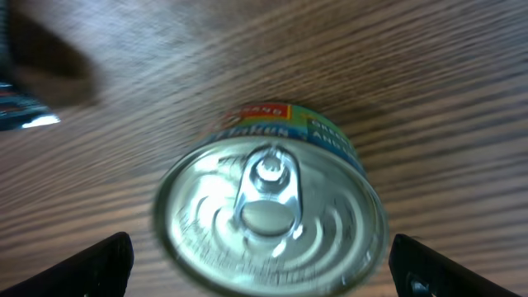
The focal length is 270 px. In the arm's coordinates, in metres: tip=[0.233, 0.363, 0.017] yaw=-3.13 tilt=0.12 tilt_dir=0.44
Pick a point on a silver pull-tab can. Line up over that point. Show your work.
Silver pull-tab can: at (270, 218)
Going straight down, the gripper lands at: (260, 246)
Error right in the picture: about 0.003 m
Error up in the picture: about 0.016 m
Picture right, in the arm's axes = (cos(yaw), sin(yaw)) = (cos(-3.13), sin(-3.13)) = (-1.000, -0.012)
Picture up, in the arm's axes = (-sin(yaw), cos(yaw)) = (0.012, -1.000)
Move = error right * picture right + error up * picture up = 0.003 * (-1.000, -0.012) + 0.016 * (0.012, -1.000) = (-0.003, -0.016) m
Target = tip + move = (0.233, 0.363) + (-0.003, -0.016) = (0.230, 0.347) m
Distance to move = sqrt((-0.003)^2 + (-0.016)^2) = 0.016 m
Lined up to begin with (within 0.02 m)? 0.016 < 0.02, so yes
